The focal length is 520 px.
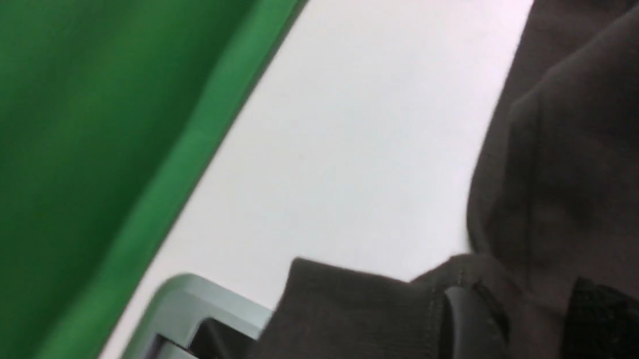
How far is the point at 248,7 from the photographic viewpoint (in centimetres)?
20.7

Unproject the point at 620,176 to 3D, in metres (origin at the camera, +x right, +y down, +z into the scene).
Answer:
(0.082, -0.001, 0.140)

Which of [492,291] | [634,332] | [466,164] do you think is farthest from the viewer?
[466,164]

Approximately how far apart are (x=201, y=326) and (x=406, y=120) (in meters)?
0.090

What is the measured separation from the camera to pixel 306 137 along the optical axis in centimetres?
17.6

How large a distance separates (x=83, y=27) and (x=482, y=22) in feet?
0.414

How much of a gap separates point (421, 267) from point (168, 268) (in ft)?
0.267

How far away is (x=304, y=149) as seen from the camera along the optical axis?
17.4 cm

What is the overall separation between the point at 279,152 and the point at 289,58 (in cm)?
3.9

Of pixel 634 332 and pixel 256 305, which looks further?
pixel 256 305

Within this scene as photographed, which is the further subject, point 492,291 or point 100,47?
point 100,47

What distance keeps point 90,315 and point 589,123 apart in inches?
6.44

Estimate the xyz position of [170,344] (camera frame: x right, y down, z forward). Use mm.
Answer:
(-45, 50, 156)

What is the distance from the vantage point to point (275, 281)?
156mm

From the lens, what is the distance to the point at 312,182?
6.61 inches

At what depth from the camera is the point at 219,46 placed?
7.89 inches

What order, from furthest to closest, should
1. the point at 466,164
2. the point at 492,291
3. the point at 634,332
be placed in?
the point at 466,164 → the point at 492,291 → the point at 634,332

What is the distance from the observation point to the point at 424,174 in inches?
6.21

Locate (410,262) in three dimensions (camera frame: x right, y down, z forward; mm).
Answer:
(26, 24, 147)

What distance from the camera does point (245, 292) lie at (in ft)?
0.515

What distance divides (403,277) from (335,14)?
0.343 ft

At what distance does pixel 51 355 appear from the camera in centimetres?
16.7

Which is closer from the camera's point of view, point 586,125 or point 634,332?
point 634,332
